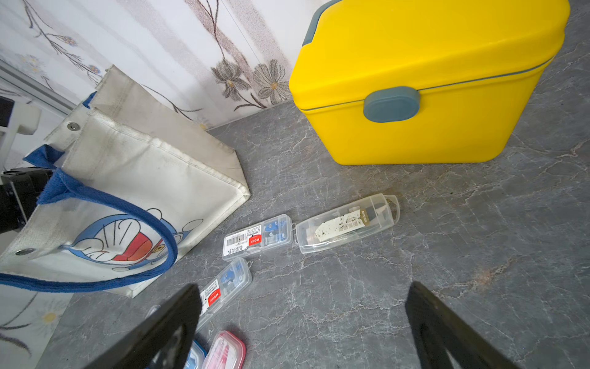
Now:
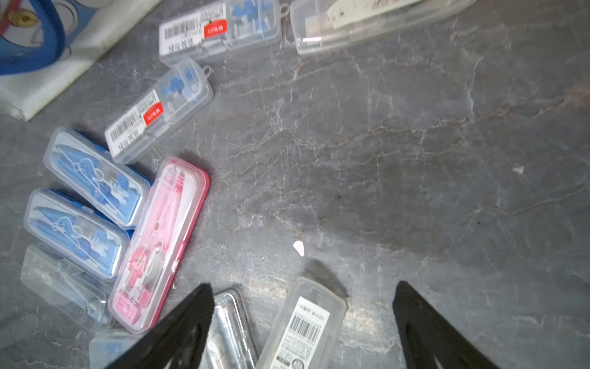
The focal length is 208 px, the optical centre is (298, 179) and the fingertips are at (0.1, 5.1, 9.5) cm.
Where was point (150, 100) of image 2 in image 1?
[213, 287]
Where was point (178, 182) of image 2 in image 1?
[224, 354]
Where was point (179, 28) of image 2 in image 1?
[235, 239]
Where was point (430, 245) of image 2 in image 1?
out of view
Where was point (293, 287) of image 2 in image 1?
out of view
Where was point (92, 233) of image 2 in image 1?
out of view
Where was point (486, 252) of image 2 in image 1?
out of view
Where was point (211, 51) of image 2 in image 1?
[252, 252]
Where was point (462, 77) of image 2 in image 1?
[404, 267]
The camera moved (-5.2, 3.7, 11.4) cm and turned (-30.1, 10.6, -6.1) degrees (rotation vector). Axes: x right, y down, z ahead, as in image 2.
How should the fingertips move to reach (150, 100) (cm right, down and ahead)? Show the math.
In image 1: (213, 287)
Lens distortion: small, but non-square pixels can throw off triangulation
Depth by eye ~ 20.7 cm
Right of the camera ~ -14.9 cm
Down from the camera ~ -7.3 cm
From the fingertips = (right, down, depth) - fingertips = (-14.9, -7.3, 20.7) - (0.1, 5.1, 9.5) = (-15.0, -12.4, 11.2) cm
If I closed now, would that point be between the fingertips? no
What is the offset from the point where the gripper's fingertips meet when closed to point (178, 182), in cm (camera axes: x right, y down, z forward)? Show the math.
In image 1: (224, 354)
Lens distortion: small, but non-square pixels can throw off triangulation
Depth by eye ~ 19.3 cm
Right of the camera = (x - centre x) * depth / focal length = (178 - 298) * 19.3 / 208 = -11.1 cm
Down from the camera = (y - centre y) * depth / focal length = (182 - 179) * 19.3 / 208 = 0.3 cm
From the fingertips = (right, down, depth) - fingertips = (-11.1, 0.3, 19.3) - (0.1, 5.1, 9.5) = (-11.2, -4.8, 9.8) cm
If I closed now, would that point be between the fingertips? no
